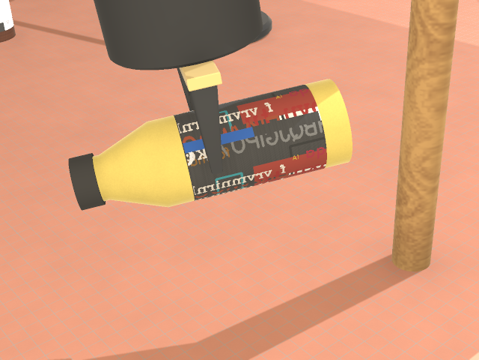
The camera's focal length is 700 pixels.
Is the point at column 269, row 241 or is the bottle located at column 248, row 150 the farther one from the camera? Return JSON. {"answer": "point at column 269, row 241"}
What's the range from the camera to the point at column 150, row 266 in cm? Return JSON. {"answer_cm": 52.8}
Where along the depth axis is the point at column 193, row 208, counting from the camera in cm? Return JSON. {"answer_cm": 59.9}
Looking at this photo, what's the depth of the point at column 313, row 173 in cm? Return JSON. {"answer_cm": 64.2}
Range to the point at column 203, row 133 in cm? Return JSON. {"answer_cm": 35.3}
